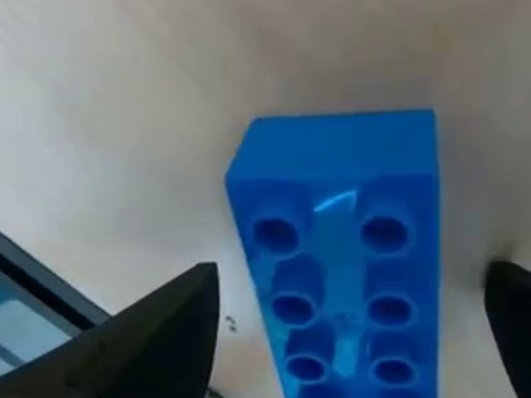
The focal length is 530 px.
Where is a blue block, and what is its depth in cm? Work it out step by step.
Position in the image: (342, 272)
Edges: (250, 273), (439, 273)
Size in pixels = 439 - 250 = 189 px
Real size: about 2.9 cm
Distance from the camera = focal length * real size / size in pixels = 530 * 2.9 / 189 = 8.1 cm
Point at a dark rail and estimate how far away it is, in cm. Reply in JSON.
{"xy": [7, 263], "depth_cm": 10.8}
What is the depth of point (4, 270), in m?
0.105
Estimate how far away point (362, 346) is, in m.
0.091
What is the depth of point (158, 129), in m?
0.085
